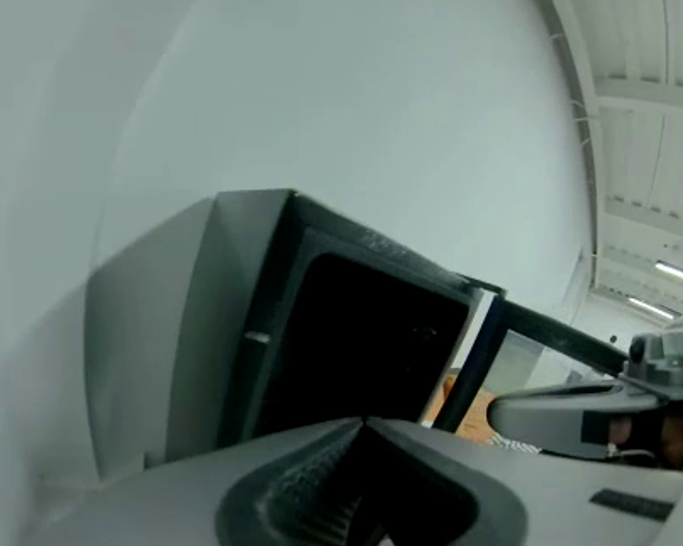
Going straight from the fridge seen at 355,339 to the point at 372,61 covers 652mm.
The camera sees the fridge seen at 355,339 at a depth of 507mm.
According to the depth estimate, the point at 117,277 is 388mm from the camera.
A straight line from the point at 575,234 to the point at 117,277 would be 3267mm long.
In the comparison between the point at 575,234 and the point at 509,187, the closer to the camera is the point at 509,187.
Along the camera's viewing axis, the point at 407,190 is 713mm out.
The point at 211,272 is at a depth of 323mm.
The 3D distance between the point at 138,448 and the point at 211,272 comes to 558mm.
